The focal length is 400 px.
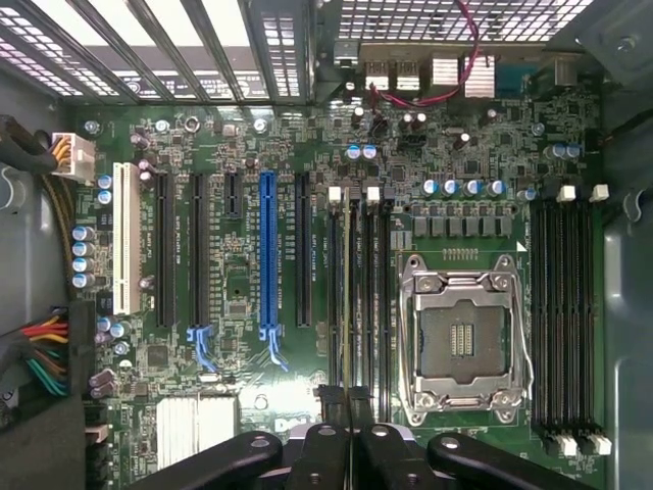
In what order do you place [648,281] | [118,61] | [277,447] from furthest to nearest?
1. [648,281]
2. [118,61]
3. [277,447]

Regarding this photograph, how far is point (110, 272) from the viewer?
0.777 ft

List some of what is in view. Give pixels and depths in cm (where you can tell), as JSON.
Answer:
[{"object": "ram", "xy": [347, 305]}, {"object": "CPU socket", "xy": [461, 343], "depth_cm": 24.1}]

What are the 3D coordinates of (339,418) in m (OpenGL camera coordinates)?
(0.004, -0.048, -0.114)

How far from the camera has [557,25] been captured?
19.3 centimetres

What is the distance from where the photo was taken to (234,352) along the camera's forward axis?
0.24 meters

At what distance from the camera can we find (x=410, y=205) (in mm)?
243

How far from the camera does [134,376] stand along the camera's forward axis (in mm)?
237

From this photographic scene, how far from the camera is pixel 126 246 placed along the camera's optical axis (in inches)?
8.85

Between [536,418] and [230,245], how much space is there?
0.21 meters

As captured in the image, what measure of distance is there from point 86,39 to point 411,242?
190 mm

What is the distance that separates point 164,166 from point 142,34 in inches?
3.43

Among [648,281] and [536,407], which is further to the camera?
[536,407]

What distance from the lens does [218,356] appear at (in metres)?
0.24

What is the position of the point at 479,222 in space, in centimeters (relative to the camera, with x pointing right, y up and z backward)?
(9.3, 1.7, -24.2)

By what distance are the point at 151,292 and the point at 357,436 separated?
17.6 centimetres

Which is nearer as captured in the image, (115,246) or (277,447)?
(277,447)

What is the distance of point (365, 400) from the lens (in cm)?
12.6
